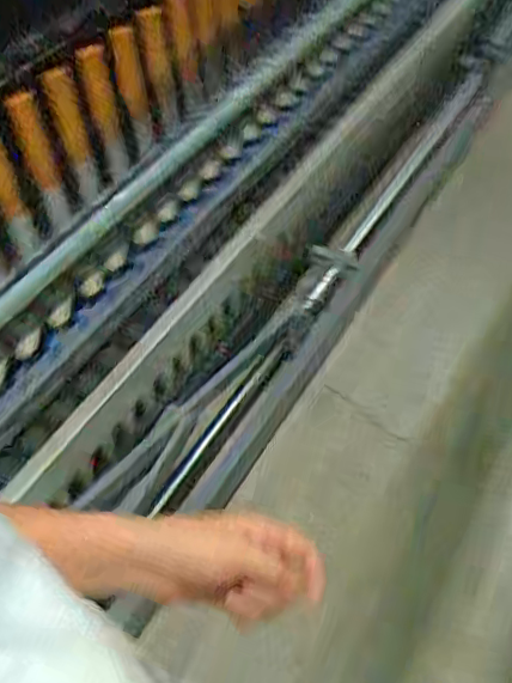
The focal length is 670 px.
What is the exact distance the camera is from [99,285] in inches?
40.61

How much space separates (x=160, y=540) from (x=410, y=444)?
1307mm

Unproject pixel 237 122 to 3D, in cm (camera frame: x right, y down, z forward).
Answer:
(-3.2, -39.6, 124.4)

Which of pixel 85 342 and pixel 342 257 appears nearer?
pixel 85 342

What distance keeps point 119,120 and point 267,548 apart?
0.73m

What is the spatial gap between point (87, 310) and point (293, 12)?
520 mm

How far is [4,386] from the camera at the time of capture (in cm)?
96.4

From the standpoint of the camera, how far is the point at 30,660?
0.26 metres

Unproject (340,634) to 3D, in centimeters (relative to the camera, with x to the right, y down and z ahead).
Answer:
(19.7, 68.4, 151.7)

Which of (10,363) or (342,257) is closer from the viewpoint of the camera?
(10,363)

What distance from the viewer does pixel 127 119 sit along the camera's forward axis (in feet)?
3.26

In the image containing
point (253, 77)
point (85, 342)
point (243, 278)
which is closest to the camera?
point (85, 342)

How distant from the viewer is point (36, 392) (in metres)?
1.01

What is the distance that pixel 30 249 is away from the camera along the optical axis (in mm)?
947

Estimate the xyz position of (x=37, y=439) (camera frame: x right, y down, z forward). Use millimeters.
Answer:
(-332, 151, 1026)

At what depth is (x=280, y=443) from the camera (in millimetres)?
1756

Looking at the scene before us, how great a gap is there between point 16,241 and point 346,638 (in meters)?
1.14

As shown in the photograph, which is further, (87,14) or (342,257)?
(342,257)

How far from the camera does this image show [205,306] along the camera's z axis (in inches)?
61.17

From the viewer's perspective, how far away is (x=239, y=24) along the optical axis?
1.11 m

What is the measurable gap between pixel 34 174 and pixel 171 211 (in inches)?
10.23

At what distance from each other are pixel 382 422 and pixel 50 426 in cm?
92.7

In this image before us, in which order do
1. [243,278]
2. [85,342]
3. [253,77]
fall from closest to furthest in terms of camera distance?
[85,342], [253,77], [243,278]
